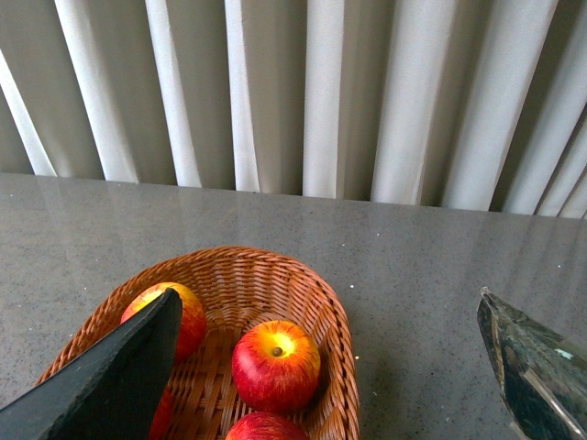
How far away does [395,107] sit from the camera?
594mm

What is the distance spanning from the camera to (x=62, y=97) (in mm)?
675

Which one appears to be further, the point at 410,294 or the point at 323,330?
the point at 410,294

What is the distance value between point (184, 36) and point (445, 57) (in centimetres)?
39.4

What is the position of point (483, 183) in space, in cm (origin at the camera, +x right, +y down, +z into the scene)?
(33.4, -7.2, 63.7)

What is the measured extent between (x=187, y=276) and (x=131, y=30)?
17.87 inches

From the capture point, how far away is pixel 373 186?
0.702 meters

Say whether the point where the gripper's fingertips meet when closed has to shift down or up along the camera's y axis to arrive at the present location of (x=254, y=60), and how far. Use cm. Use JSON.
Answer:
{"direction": "up", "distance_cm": 26.9}

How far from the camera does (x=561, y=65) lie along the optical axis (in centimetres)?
53.4

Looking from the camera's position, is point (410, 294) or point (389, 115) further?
point (389, 115)

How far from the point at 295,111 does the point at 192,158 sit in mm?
208

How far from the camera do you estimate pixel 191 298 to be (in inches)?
13.46

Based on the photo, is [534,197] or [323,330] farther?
[534,197]

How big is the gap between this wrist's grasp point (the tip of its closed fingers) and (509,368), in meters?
0.047

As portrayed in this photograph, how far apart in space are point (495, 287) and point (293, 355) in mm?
333

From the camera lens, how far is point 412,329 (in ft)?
1.364

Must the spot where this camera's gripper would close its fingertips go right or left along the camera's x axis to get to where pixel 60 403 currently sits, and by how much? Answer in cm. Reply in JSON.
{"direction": "left", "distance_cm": 4.8}

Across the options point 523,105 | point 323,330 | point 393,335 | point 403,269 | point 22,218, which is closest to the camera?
point 323,330

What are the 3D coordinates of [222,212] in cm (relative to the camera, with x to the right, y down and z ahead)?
(-12.4, -2.2, 64.4)

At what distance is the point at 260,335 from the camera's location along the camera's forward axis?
29.6cm

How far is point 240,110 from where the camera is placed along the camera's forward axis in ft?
1.961

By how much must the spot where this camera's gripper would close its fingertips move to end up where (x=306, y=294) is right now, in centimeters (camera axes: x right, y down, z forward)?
(0.5, 5.0, 27.2)

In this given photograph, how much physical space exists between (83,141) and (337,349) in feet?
2.251

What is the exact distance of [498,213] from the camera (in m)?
0.652

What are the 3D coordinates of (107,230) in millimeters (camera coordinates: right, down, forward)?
(-300, 9, 589)

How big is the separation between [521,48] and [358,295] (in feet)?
1.367

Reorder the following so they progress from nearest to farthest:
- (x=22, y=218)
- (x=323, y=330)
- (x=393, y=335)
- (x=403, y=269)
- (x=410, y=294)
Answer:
(x=323, y=330) → (x=393, y=335) → (x=410, y=294) → (x=403, y=269) → (x=22, y=218)
